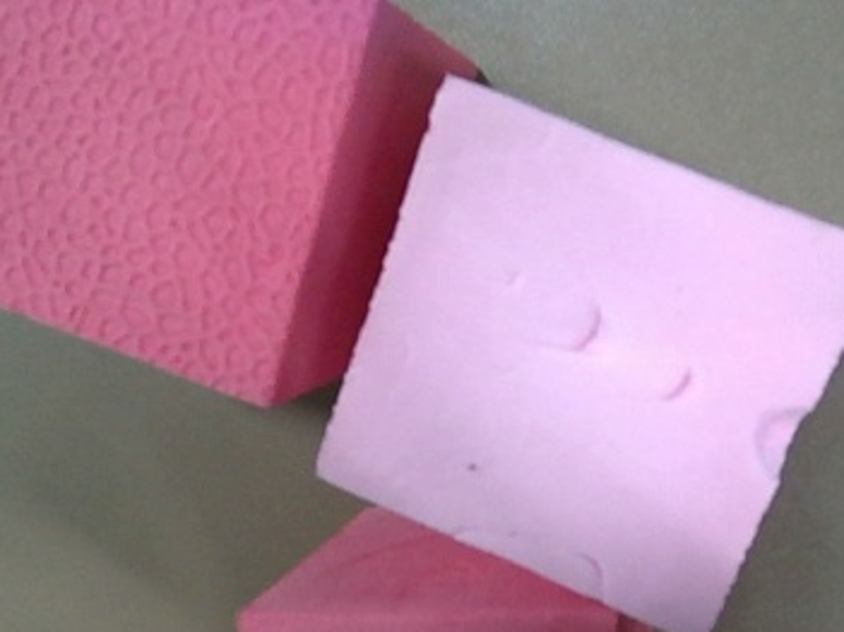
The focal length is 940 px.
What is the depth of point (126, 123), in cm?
13.1
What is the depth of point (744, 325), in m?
0.122
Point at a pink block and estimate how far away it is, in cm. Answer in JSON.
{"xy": [186, 111], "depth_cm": 12.9}
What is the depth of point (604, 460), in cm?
12.9
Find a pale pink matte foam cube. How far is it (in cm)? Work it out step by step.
Pixel: (604, 340)
Edges: (380, 281), (787, 443)
Apparent span = √((787 - 380)² + (443 - 281)²) = 438 px
Actual span ≈ 6.0 cm
Distance = focal length · actual span / apparent span = 940 · 6.0 / 438 = 12.9 cm
